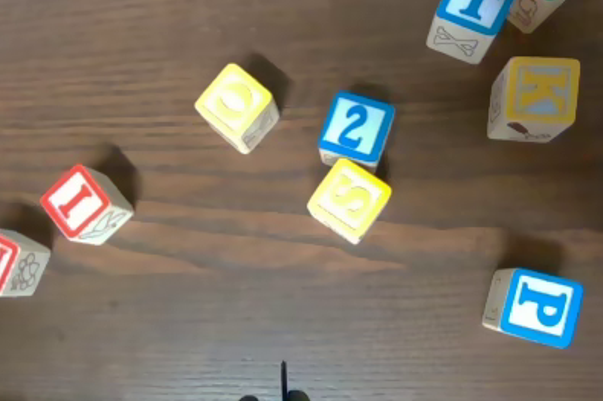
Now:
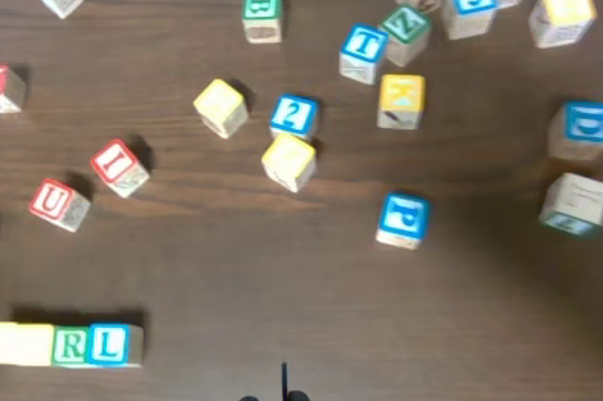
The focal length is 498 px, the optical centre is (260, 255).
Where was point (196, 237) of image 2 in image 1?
[206, 308]
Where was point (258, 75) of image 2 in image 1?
[294, 47]
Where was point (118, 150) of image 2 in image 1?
[81, 183]
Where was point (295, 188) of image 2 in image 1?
[355, 237]
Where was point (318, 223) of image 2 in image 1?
[391, 294]
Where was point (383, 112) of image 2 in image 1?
[508, 122]
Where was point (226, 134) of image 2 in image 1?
[247, 149]
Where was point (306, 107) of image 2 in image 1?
[376, 114]
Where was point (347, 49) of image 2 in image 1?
[448, 10]
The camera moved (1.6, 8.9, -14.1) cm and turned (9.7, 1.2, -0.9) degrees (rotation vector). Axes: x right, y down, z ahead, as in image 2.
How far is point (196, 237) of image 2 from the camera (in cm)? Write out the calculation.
Match in image 1: (206, 308)
Lens distortion: small
Without the rotation = (206, 308) rotated by (-9.7, -1.2, 0.9) degrees = (192, 395)
Parallax in y = 395 − 237 = 158 px
Pixels from centre = 395 − 255 = 140 px
Depth = (focal length × move down − pixels from centre × move ahead) ÷ parallax = (498 × 8.9 − 140 × (-14.1)) ÷ 158 = (4432.2 − (-1974)) ÷ 158 = 6406.2 ÷ 158 = 40.5 cm
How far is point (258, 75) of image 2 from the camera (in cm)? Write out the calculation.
Match in image 1: (294, 47)
Lens distortion: small
Without the rotation = (294, 47) rotated by (-9.7, -1.2, 0.9) degrees = (284, 141)
Parallax in y = 141 − 75 = 66 px
Pixels from centre = 141 − 255 = -114 px
Depth = (focal length × move down − pixels from centre × move ahead) ÷ parallax = (498 × 8.9 − (-114) × (-14.1)) ÷ 66 = (4432.2 − 1607.4) ÷ 66 = 2824.8 ÷ 66 = 42.8 cm
